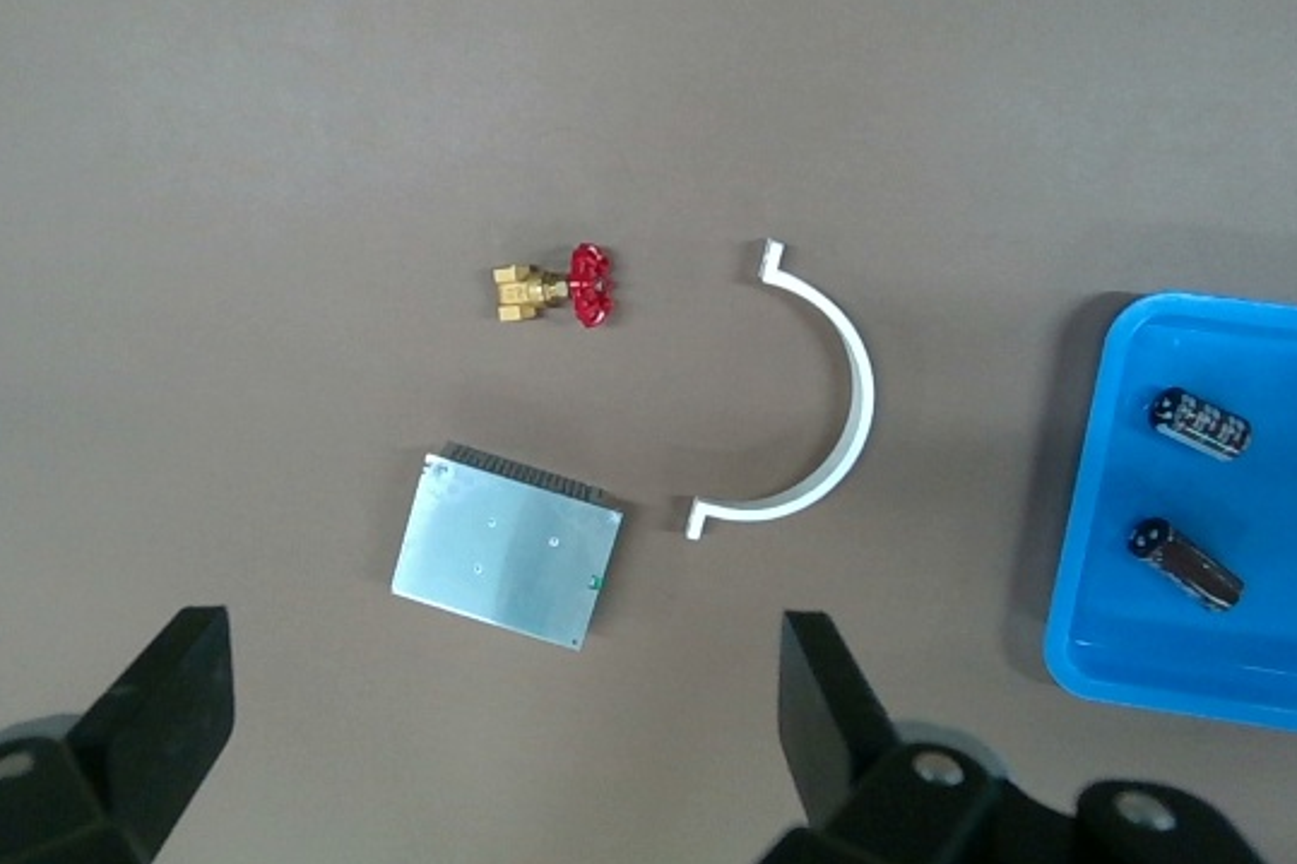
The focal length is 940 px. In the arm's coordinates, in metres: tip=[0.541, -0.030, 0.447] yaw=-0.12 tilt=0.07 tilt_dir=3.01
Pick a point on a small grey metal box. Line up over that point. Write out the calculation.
Small grey metal box: at (511, 540)
Where the gripper would land: (600, 343)
Error right in the picture ≈ -0.057 m
Error up in the picture ≈ -0.122 m
Picture right, in the arm's axes = (cos(yaw), sin(yaw)) = (cos(-0.12), sin(-0.12)) = (0.993, -0.120)
Picture up, in the arm's axes = (-sin(yaw), cos(yaw)) = (0.120, 0.993)
Move = error right · picture right + error up · picture up = -0.057 · (0.993, -0.120) + (-0.122) · (0.120, 0.993) = (-0.071, -0.114) m
Target = tip + move = (0.541, -0.030) + (-0.071, -0.114) = (0.470, -0.144) m
Distance to move = √((-0.071)² + (-0.114)²) = 0.134 m
Already lined up (within 0.02 m)? 0.134 ≥ 0.02, so no
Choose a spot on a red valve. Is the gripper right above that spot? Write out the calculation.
Red valve: at (590, 285)
Where the gripper would land: (600, 343)
Error right in the picture ≈ -0.003 m
Error up in the picture ≈ 0.041 m
Picture right, in the arm's axes = (cos(yaw), sin(yaw)) = (cos(-0.12), sin(-0.12)) = (0.993, -0.120)
Picture up, in the arm's axes = (-sin(yaw), cos(yaw)) = (0.120, 0.993)
Move = error right · picture right + error up · picture up = -0.003 · (0.993, -0.120) + 0.041 · (0.120, 0.993) = (0.002, 0.041) m
Target = tip + move = (0.541, -0.030) + (0.002, 0.041) = (0.543, 0.011) m
Distance to move = √(0.002² + 0.041²) = 0.041 m
Lined up (within 0.02 m)? 0.041 ≥ 0.02, so no
